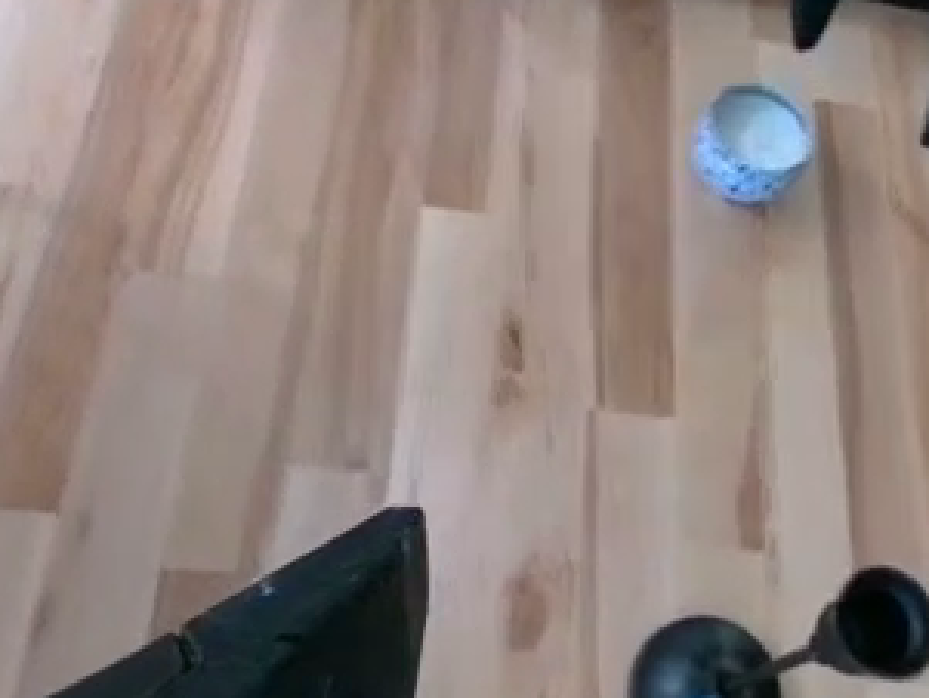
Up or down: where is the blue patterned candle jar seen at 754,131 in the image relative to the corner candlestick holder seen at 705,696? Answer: up
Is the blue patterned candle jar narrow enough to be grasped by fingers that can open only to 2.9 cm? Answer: No
